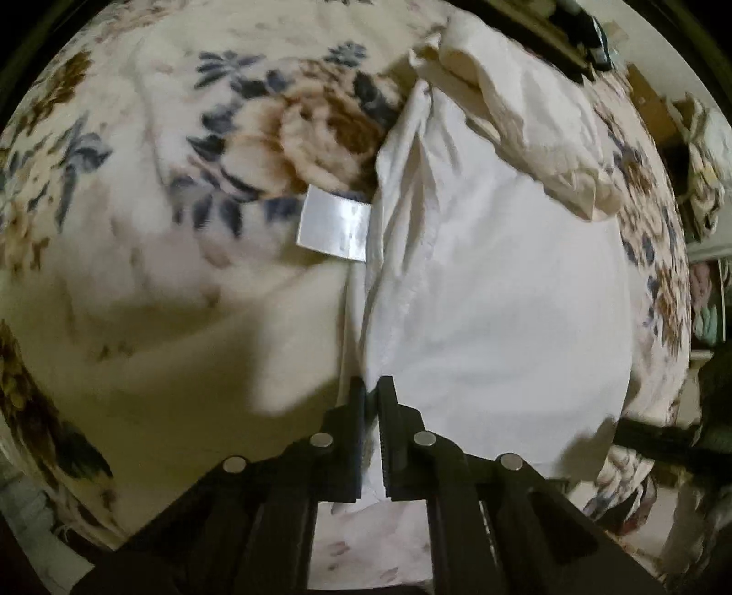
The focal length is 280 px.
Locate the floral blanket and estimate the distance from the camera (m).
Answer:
(137, 238), 0.122 m

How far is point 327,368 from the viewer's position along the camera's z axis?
0.14m

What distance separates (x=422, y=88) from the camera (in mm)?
157

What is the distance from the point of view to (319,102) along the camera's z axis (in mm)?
152

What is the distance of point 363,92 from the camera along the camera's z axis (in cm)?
16.2

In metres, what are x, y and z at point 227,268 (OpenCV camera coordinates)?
(-0.074, -0.022, 0.133)

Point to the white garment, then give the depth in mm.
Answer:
[494,283], 173 mm

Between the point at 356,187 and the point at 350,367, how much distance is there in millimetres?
104

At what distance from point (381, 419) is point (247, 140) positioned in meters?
0.17

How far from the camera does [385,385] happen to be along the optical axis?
112 millimetres

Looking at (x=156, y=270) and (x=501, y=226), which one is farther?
(x=501, y=226)

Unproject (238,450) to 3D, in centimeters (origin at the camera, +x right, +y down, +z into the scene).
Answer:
(-6.9, 7.4, 12.5)

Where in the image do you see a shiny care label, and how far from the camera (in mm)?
[334, 225], 131 mm

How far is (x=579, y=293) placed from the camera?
20.1 centimetres

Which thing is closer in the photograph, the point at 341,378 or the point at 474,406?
the point at 341,378

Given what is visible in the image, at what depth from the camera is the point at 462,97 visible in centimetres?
16.9

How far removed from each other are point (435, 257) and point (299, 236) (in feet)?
0.27

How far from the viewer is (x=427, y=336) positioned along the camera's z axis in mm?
159

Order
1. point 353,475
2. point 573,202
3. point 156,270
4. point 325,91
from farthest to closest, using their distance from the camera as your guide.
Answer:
point 573,202
point 325,91
point 156,270
point 353,475

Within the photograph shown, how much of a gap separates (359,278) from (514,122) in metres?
0.17
